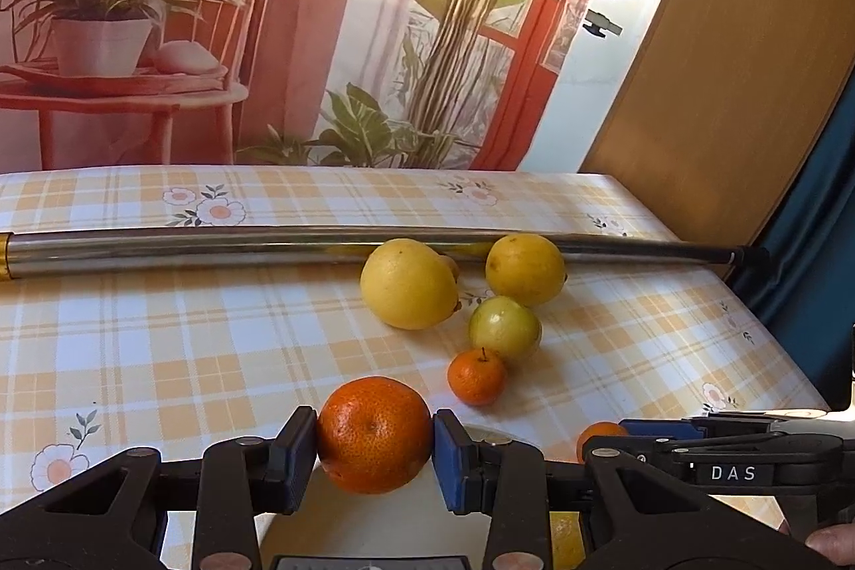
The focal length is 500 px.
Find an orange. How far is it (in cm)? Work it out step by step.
Location: (374, 426)
Edges: (374, 377), (374, 493)
Apparent span = 493 - 377 = 116 px
Real span ≈ 3.5 cm
Depth = focal length · real span / apparent span = 500 · 3.5 / 116 = 15.1 cm
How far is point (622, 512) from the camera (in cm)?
6.9
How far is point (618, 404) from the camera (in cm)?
33.0
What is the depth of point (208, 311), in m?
0.29
